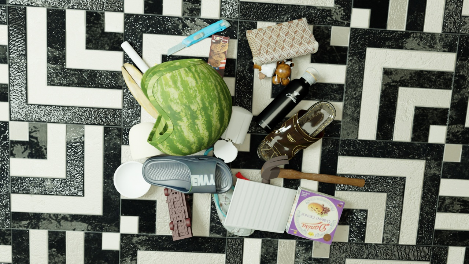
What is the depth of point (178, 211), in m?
0.982
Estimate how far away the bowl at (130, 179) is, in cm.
101.2
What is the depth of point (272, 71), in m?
0.948
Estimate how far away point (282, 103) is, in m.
0.959
